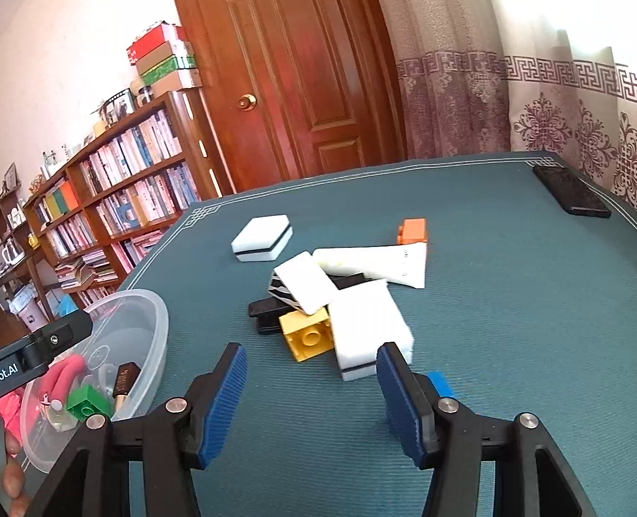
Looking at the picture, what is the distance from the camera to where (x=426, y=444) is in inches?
2.40

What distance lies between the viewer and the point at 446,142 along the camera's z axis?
54.5 centimetres

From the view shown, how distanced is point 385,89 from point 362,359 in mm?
1097

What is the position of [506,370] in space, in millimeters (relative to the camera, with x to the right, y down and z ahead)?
(120, 69, 145)

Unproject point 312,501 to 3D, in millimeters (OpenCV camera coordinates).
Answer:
(-2, 128, 113)

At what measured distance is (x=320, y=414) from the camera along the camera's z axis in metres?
0.159

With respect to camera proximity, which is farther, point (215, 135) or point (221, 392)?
point (215, 135)

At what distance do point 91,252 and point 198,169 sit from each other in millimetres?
1024

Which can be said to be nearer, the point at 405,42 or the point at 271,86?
the point at 405,42

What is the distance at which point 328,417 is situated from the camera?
0.511 ft

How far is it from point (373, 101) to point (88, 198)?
1.496 m

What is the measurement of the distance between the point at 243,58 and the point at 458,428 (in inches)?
49.34

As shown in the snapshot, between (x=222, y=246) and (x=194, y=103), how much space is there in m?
0.962

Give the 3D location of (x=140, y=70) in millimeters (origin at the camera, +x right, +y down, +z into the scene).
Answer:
(-726, -796, 844)

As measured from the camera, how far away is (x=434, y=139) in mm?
627

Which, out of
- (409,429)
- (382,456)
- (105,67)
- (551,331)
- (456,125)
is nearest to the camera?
(409,429)

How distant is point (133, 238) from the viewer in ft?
4.274

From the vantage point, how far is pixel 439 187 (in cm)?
37.4

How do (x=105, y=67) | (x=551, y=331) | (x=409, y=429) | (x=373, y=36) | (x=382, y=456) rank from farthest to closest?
(x=105, y=67) > (x=373, y=36) > (x=551, y=331) > (x=382, y=456) > (x=409, y=429)

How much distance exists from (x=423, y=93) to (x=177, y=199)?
107.1 centimetres

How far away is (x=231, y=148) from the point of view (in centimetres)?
116.6

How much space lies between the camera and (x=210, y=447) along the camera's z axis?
0.202 ft

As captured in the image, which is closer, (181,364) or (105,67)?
(181,364)
